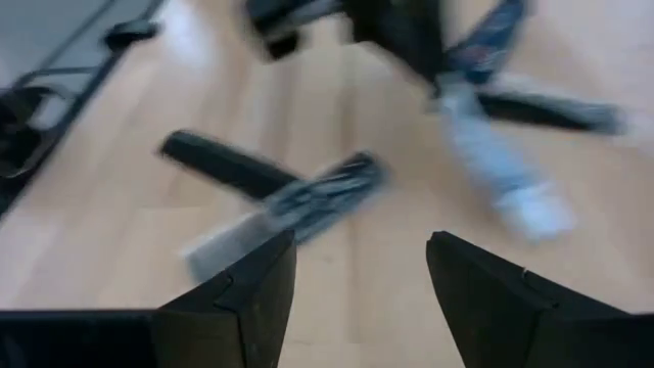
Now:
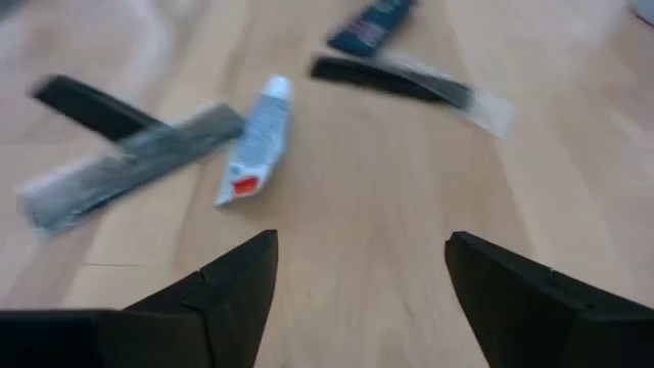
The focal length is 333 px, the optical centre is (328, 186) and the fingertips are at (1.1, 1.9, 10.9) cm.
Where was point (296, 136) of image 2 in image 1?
[443, 184]
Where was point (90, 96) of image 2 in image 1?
[216, 152]
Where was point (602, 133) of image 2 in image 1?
out of view
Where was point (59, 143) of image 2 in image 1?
[202, 205]
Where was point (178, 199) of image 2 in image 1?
[337, 262]
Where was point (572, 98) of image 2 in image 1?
out of view
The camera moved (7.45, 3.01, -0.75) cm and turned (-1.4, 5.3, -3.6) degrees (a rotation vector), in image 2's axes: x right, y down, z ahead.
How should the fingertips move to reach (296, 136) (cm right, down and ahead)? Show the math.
Same point in image 1: (443, 184)
Lens distortion: small
With the camera's turn undone = (443, 184) rotated by (1.4, -5.3, 3.6) degrees = (410, 182)
Shift in x = 410 - 296 = 114 px
Pixels from centre = 410 - 328 = 82 px
Depth = (focal length * move right - pixels from centre * move ahead) / shift = (333 * 7.45 - 82 * (-0.75)) / 114 = (2480.85 - (-61.5)) / 114 = 2542.35 / 114 = 22.3 cm
Right of the camera = (x - centre x) * depth / focal length = (296 - 328) * 22.3 / 333 = -2.1 cm
Down from the camera = (y - centre y) * depth / focal length = (136 - 186) * 22.3 / 333 = -3.3 cm
Offset = (right, down, depth) - fingertips = (-2.1, -3.3, 22.3) - (1.1, 1.9, 10.9) = (-3.2, -5.2, 11.4) cm
Would closing now pinch that exact spot? no
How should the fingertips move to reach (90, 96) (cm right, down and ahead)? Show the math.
Same point in image 1: (216, 152)
Lens distortion: small
With the camera's turn undone = (216, 152) rotated by (1.4, -5.3, 3.6) degrees = (183, 134)
Shift in x = 183 - 90 = 93 px
Pixels from centre = 183 - 328 = -145 px
Depth = (focal length * move right - pixels from centre * move ahead) / shift = (333 * 7.45 - (-145) * (-0.75)) / 93 = (2480.85 - 108.75) / 93 = 2372.1 / 93 = 25.5 cm
Right of the camera ≈ -18.5 cm
Down from the camera ≈ -7.0 cm
Offset = (right, down, depth) - fingertips = (-18.5, -7.0, 25.5) - (1.1, 1.9, 10.9) = (-19.6, -8.9, 14.6) cm
Would closing now pinch that exact spot? no
